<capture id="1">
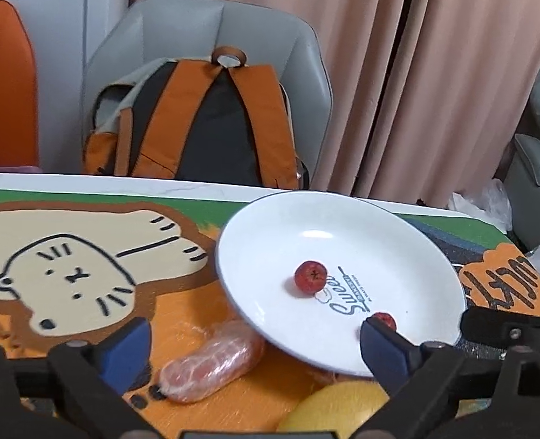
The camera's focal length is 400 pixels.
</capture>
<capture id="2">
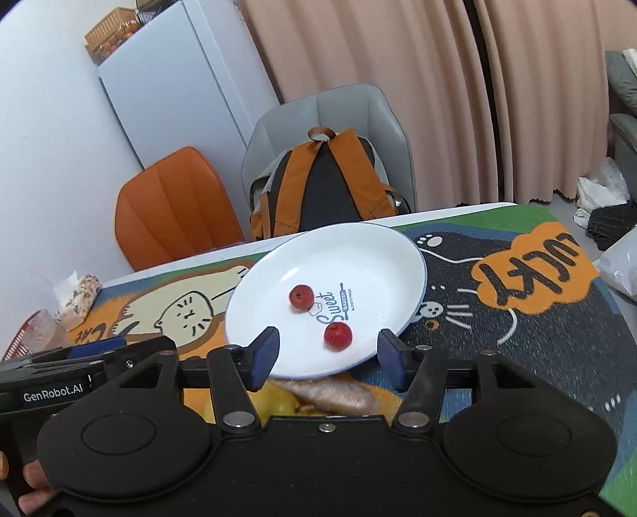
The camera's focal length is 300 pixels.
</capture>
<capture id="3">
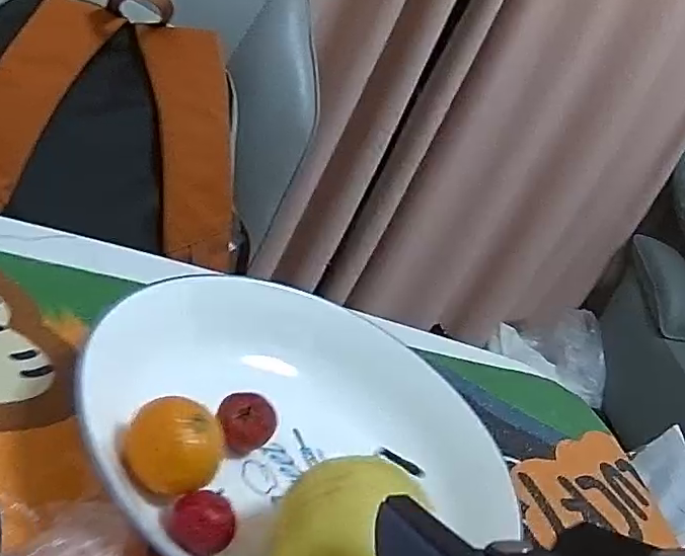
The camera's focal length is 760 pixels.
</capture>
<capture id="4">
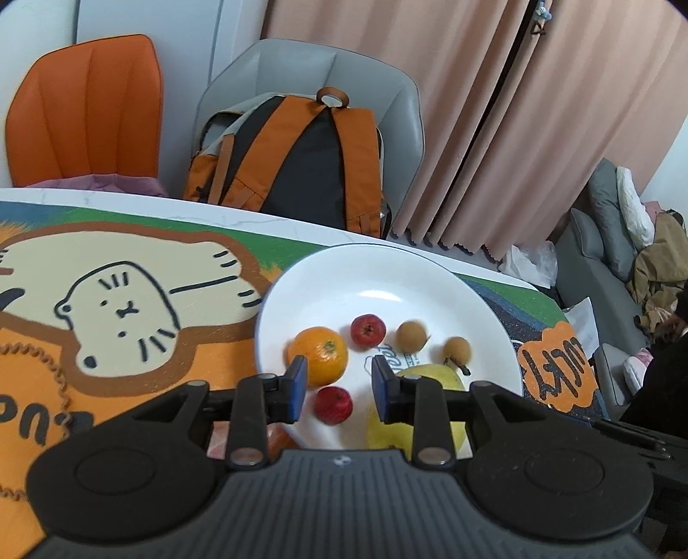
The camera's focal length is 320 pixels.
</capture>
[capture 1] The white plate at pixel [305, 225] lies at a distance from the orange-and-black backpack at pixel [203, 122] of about 33.8 centimetres.
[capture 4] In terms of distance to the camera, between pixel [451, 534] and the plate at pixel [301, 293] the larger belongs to the plate at pixel [301, 293].
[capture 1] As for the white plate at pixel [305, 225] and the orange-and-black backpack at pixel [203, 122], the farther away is the orange-and-black backpack.
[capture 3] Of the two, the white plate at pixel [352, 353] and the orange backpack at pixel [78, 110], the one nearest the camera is the white plate.
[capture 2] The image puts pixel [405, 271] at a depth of 28.3 centimetres.
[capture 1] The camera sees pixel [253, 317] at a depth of 24.9 centimetres.
